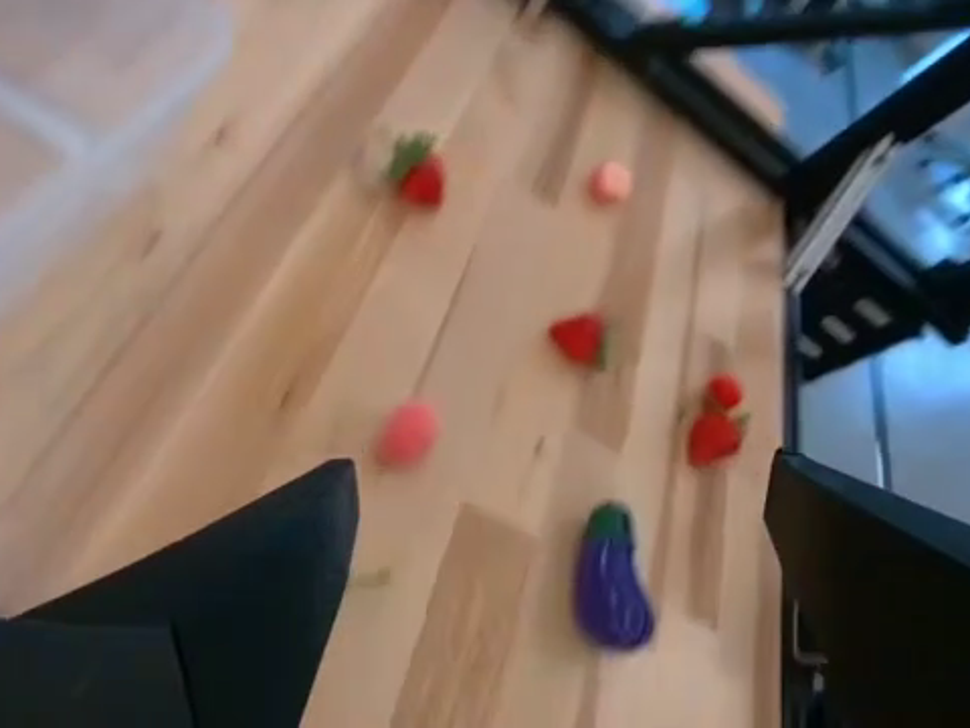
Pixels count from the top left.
Operator: Suppose the small strawberry at pixel (417, 174) and the red strawberry at pixel (578, 334) swapped spots. In the image, which side of the small strawberry at pixel (417, 174) would the red strawberry at pixel (578, 334) then be on: right or left?
Robot: Left.
Operator: If the arm was aimed at the red strawberry at pixel (578, 334) but stopped at the small strawberry at pixel (417, 174), on which side of its target did it miss, right or left?
Robot: Left.
